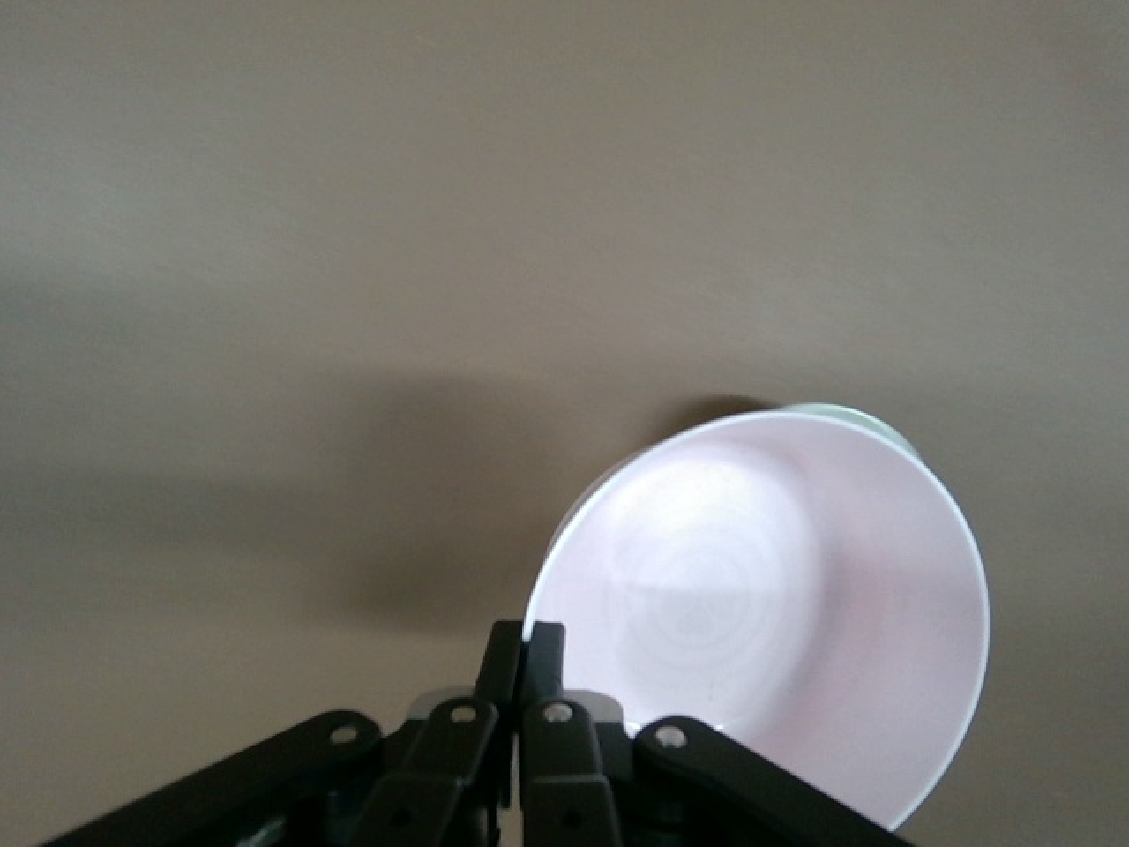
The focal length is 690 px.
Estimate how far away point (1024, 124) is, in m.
0.32
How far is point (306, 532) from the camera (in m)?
0.30
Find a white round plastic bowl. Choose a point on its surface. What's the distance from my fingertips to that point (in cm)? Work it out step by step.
Where the fingertips would meet: pixel (527, 689), depth ~ 16.4 cm
White round plastic bowl: pixel (770, 577), depth ~ 19.9 cm
Forward = object depth - fingertip depth = 19.9 - 16.4 = 3.5 cm
Right of the fingertips ~ 6.9 cm
Down from the fingertips ~ -2.0 cm
Straight-line distance = sqrt(forward**2 + right**2 + down**2) = sqrt(3.5**2 + 6.9**2 + (-2.0)**2) = 8.0 cm
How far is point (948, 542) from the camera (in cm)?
16.7
